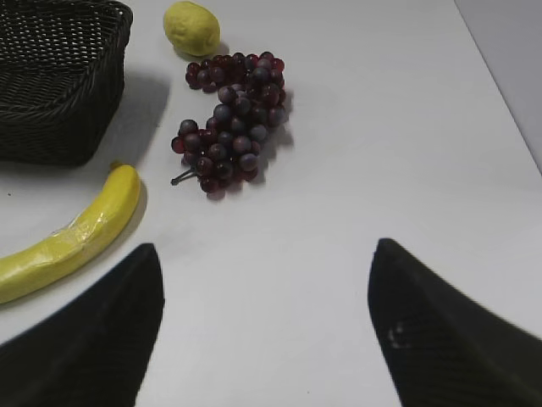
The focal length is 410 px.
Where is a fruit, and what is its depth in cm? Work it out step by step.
Position in the image: (190, 25)
Opposite edges: (164, 17), (219, 40)
Size in the image = √((219 − 164)² + (40 − 17)²) = 60 px
Physical size ≈ 7.7 cm
Distance from the camera = focal length × physical size / size in the image = 410 × 7.7 / 60 = 52.6 cm
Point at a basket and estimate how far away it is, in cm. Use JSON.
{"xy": [63, 47], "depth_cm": 52.8}
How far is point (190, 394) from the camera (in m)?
0.315
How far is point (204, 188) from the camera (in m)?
0.417
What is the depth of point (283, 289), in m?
0.362
